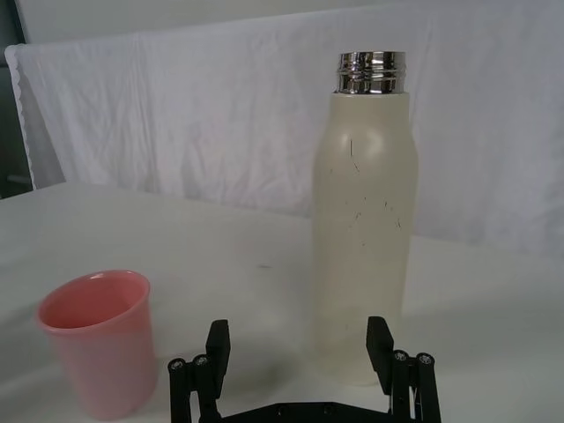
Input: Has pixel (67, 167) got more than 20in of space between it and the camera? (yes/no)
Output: yes
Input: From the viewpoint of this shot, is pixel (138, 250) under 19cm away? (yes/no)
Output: no
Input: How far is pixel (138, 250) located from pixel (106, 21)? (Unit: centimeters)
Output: Roughly 52cm in a straight line.
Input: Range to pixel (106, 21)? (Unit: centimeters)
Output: The depth is 70cm.
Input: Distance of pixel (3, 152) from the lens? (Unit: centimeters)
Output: 105cm, roughly.
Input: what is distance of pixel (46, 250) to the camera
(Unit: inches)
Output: Approximately 19in.
